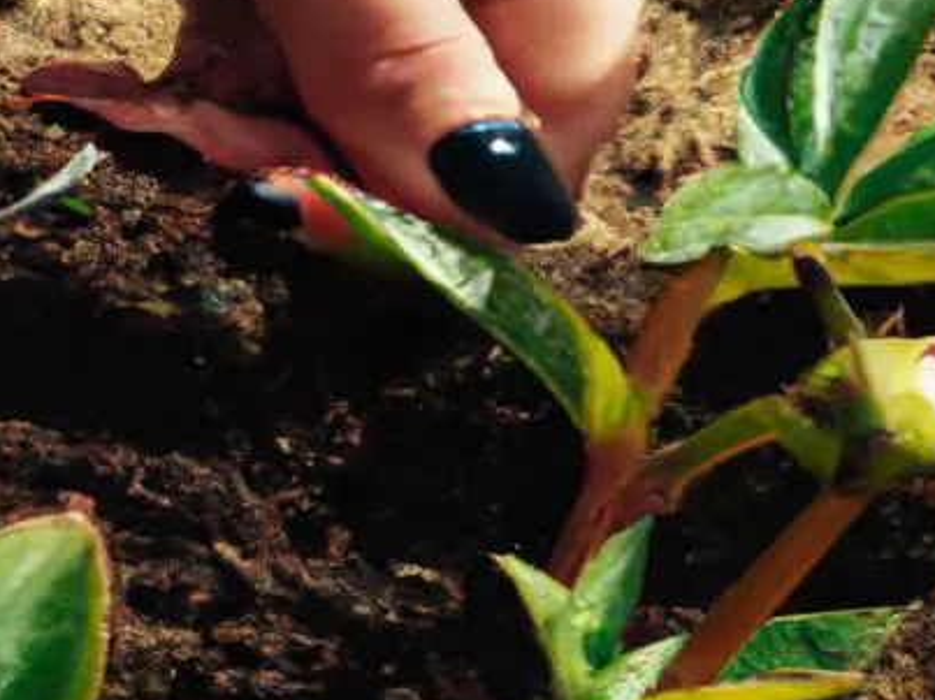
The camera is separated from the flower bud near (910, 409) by 0.502 metres.
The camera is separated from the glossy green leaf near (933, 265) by 0.553 metres.
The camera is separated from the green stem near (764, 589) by 0.540 metres.
